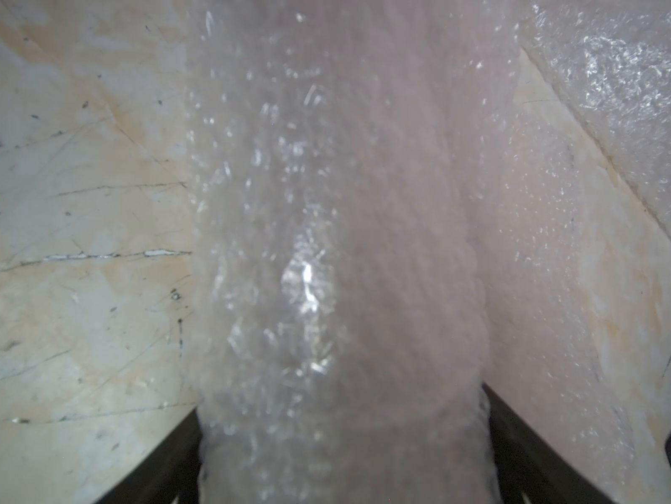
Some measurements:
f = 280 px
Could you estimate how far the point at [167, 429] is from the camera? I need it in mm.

Around 112 millimetres

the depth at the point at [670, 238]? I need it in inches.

Around 9.3 inches

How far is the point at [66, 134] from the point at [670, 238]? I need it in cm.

Around 41.7 centimetres

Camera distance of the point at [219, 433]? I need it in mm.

Around 77 millimetres

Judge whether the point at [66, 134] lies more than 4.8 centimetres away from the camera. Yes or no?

Yes

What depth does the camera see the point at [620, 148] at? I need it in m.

Around 0.197 metres

